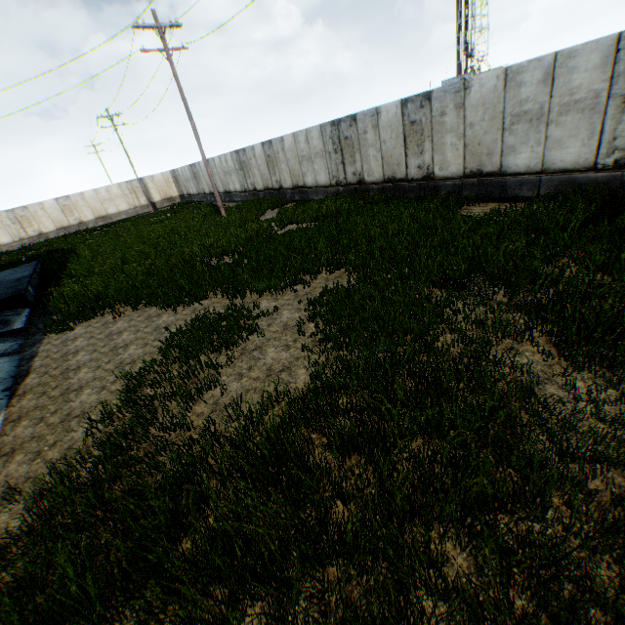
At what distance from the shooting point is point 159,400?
5242 mm

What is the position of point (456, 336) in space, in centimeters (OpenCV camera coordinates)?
(231, 38, 502)

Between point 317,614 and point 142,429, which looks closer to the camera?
point 317,614

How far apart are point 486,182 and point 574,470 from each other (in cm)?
1035

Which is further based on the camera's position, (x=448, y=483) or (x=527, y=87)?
(x=527, y=87)

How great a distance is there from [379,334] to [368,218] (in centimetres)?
684

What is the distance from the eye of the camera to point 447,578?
2.31 meters

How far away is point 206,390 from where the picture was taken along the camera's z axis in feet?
16.9

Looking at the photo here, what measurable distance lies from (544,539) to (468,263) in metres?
5.07

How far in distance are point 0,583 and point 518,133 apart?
1376cm

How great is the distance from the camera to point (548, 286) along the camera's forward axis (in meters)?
5.22

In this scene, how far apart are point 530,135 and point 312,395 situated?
33.8 feet

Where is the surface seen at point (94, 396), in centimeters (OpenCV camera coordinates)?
(-403, 156, 577)

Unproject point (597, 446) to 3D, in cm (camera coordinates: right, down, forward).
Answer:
(267, 126, 294)

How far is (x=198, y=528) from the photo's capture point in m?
2.72

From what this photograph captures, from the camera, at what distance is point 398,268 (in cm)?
739

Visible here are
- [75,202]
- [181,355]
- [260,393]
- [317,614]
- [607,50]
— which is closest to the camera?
[317,614]

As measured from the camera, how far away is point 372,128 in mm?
13227

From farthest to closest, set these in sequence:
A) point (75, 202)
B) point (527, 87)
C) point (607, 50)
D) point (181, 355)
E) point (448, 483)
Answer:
point (75, 202) → point (527, 87) → point (607, 50) → point (181, 355) → point (448, 483)

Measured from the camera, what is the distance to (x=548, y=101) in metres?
8.57

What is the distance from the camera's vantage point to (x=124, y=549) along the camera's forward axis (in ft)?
9.02

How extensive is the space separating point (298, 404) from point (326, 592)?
1.95 metres

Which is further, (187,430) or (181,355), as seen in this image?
(181,355)
